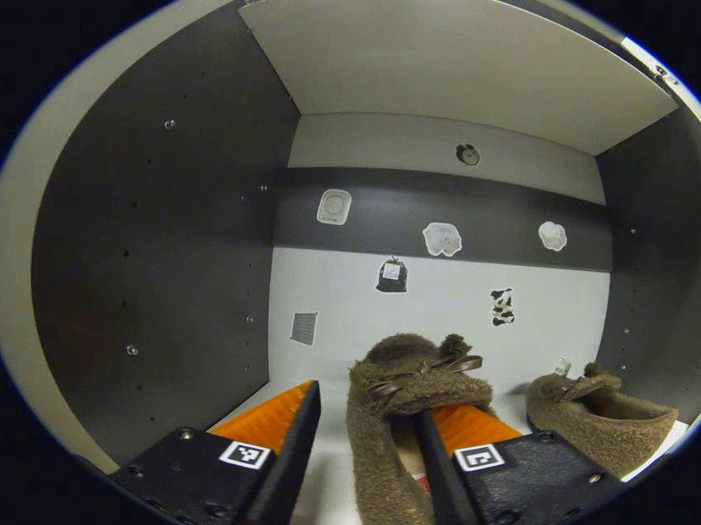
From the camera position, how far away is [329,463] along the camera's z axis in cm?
15.3

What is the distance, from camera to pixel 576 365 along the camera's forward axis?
0.829 feet

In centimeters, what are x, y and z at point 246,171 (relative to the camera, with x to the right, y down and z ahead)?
(-10.1, -10.0, 22.4)

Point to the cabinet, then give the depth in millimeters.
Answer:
(156, 242), 131 millimeters

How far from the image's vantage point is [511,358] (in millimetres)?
269

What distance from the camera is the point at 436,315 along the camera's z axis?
28.2 cm

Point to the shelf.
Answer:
(328, 495)

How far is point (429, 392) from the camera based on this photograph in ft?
0.36

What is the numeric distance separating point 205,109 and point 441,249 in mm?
280

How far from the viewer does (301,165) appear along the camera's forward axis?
308 mm

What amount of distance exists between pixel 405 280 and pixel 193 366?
0.23 meters

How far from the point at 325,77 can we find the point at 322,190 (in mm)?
167

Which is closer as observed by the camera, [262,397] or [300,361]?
[262,397]

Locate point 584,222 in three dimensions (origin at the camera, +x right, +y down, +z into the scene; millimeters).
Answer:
(330, -69, 257)

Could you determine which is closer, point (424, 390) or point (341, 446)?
point (424, 390)

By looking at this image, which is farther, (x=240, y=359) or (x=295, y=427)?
(x=240, y=359)

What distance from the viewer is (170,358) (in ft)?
0.46

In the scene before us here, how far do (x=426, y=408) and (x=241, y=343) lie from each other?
20.3 cm

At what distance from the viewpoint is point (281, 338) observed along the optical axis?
0.995 ft
